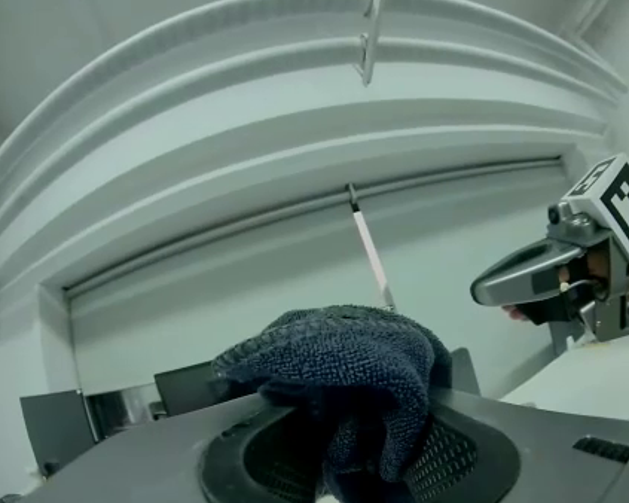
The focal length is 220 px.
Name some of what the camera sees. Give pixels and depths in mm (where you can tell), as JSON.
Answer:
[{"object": "dark blue knitted cloth", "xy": [353, 359], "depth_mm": 68}, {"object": "white worktop", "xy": [610, 384]}]

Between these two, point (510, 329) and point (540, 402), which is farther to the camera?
point (510, 329)

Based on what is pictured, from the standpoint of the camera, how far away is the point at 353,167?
3.097ft

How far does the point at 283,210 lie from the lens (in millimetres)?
1052

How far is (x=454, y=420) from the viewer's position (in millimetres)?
56

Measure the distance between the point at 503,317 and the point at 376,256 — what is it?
28.23 inches

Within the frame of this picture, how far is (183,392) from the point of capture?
18.25 inches

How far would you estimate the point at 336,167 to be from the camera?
3.024ft

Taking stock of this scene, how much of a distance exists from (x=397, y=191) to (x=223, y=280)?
94.6cm

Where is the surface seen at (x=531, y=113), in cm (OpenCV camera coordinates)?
(136.2, -95.9, 95.0)

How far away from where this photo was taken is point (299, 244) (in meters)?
1.030

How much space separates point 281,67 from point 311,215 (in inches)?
24.29

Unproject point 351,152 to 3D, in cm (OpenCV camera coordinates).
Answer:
(14.8, -42.1, 90.9)

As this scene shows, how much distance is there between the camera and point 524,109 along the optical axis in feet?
3.026

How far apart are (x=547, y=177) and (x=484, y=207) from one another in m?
0.784

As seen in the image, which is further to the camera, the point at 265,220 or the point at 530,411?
the point at 265,220

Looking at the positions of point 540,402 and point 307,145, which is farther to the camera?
point 307,145

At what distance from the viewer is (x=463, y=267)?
3.070 ft
